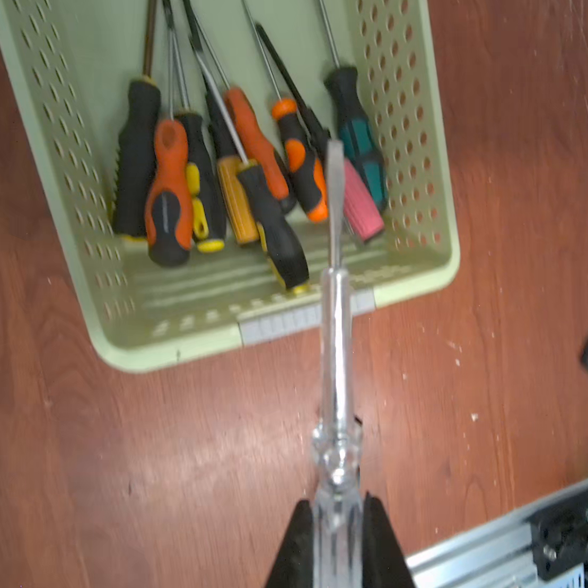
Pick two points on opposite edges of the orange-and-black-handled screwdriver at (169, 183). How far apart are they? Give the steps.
Physical size ~ 13.9 cm
Opposite edges: (169, 49), (169, 266)
Size in pixels = 266 - 49 = 217 px
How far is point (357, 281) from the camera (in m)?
0.234
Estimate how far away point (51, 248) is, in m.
0.226
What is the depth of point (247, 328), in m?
0.190
